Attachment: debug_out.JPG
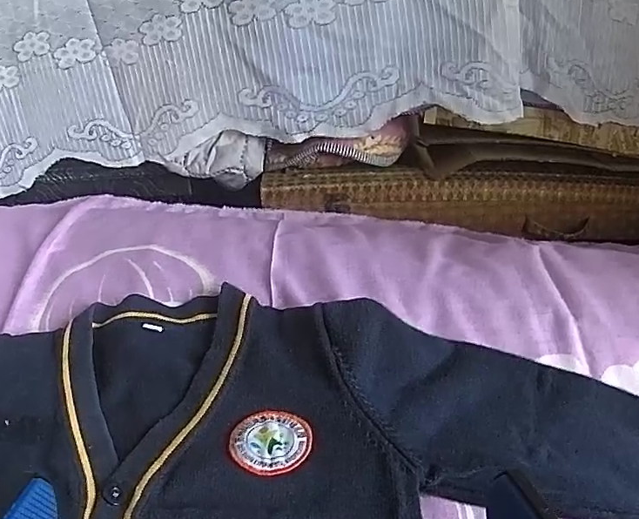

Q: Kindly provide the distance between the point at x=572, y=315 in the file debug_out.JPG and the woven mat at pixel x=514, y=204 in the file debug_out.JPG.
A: 0.248 m
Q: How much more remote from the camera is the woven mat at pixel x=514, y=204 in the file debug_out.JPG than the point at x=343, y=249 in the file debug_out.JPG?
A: 0.138 m
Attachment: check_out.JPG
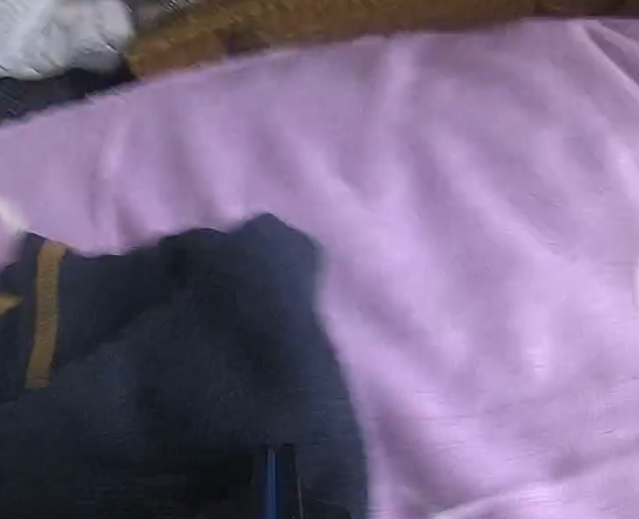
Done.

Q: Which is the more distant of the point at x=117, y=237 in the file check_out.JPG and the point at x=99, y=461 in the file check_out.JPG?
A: the point at x=117, y=237 in the file check_out.JPG
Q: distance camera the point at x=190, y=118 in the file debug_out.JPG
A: 0.594 m
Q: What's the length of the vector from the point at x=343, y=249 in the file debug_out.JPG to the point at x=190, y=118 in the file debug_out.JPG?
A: 0.268 m
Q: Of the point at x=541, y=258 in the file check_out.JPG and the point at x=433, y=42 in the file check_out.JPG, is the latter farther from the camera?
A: yes
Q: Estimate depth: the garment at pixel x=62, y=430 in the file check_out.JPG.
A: 0.147 m
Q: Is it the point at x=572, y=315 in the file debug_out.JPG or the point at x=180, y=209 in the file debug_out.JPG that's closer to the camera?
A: the point at x=572, y=315 in the file debug_out.JPG
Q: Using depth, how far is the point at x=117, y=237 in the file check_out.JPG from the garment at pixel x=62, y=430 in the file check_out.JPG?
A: 0.089 m
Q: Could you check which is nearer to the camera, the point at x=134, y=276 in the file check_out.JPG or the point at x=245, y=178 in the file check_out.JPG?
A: the point at x=134, y=276 in the file check_out.JPG
